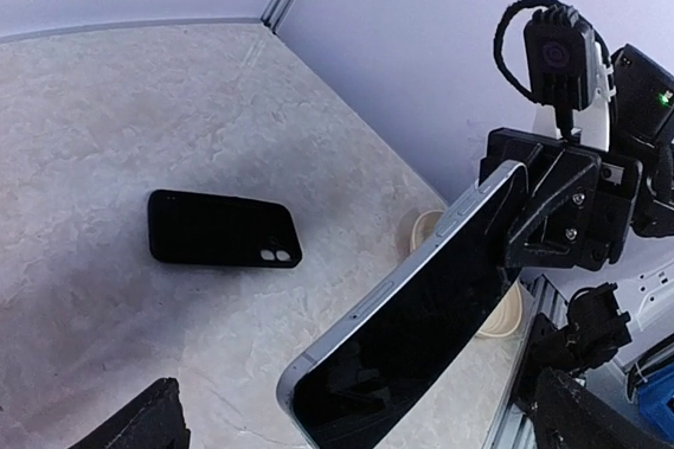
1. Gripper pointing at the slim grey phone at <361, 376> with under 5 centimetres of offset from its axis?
Yes
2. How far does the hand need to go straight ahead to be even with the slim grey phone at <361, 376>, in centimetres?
About 2.9 centimetres
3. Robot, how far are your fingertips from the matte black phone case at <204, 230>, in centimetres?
About 31.2 centimetres
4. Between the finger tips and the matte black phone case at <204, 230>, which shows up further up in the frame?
The matte black phone case at <204, 230>
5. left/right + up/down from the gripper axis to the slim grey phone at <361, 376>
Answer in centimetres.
Right 0.1 centimetres and down 2.4 centimetres
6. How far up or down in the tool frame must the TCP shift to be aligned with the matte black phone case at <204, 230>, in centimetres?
Down 10.5 centimetres
